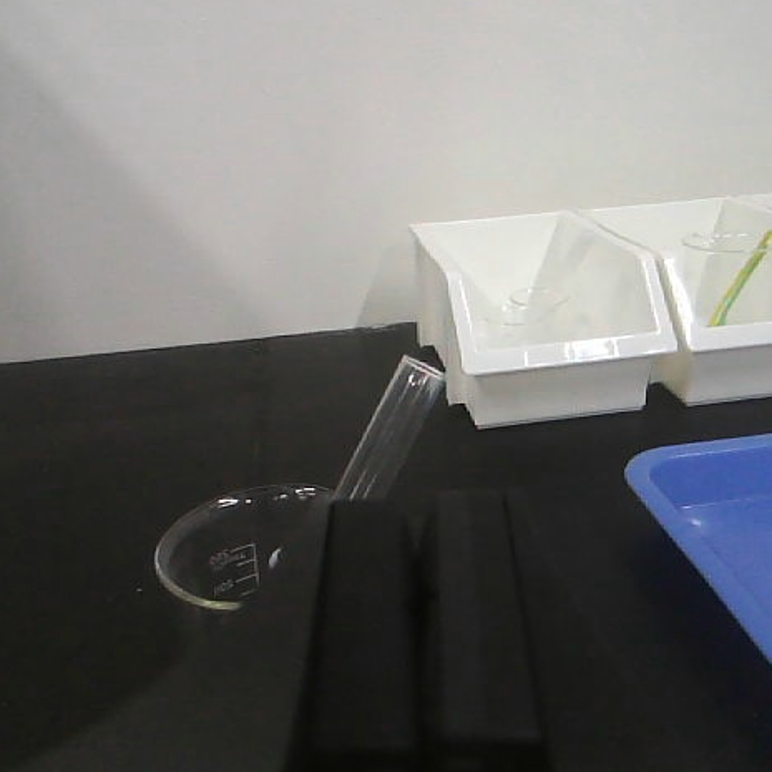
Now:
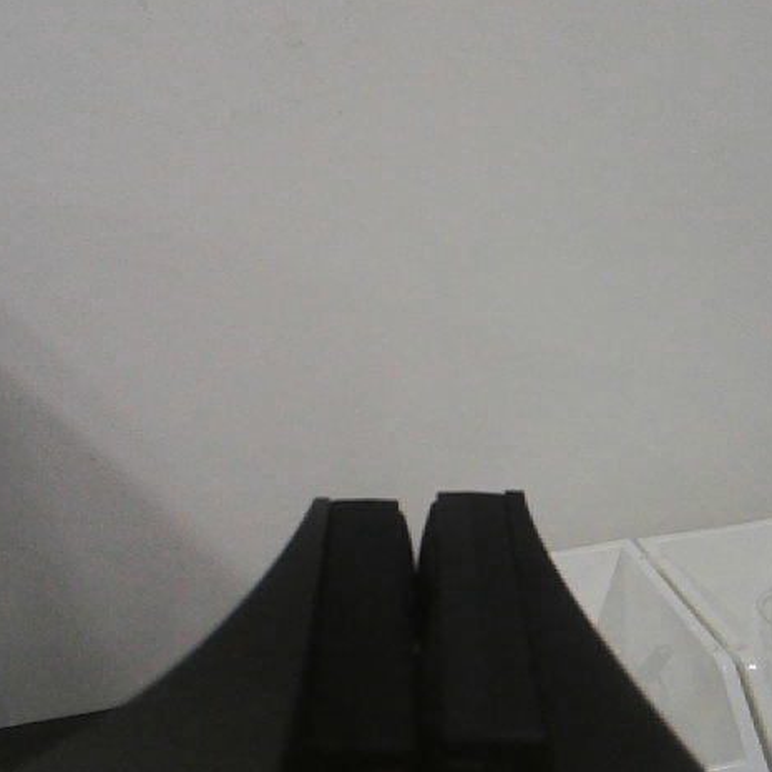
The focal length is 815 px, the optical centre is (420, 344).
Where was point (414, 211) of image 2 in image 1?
out of view
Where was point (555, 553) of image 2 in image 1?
[501, 217]
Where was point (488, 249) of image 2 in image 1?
out of view
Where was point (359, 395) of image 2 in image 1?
[312, 51]
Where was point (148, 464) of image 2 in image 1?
[97, 104]
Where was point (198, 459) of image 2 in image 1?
[147, 104]
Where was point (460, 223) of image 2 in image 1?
out of view
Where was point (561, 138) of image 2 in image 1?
out of view
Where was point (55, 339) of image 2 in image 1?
out of view
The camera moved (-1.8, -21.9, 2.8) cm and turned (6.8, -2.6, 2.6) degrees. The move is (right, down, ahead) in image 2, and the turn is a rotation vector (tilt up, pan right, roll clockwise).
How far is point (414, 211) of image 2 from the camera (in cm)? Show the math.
Match in image 1: out of view, so can't triangulate
Depth ≈ 71.6 cm
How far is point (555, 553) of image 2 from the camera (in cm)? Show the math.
Match in image 1: (501, 217)
Lens distortion: small
With the camera's turn undone = (501, 217) rotated by (-6.8, 2.6, -2.6) degrees = (534, 310)
Disparity in y = 310 - 553 = -243 px
Pixels from centre = 310 - 344 = -34 px
Depth = (focal length * move down - pixels from centre * move ahead) / disparity = (815 * (-21.9) - (-34) * 2.8) / (-243) = (-17848.5 - (-95.2)) / (-243) = -17753.3 / (-243) = 73.1 cm
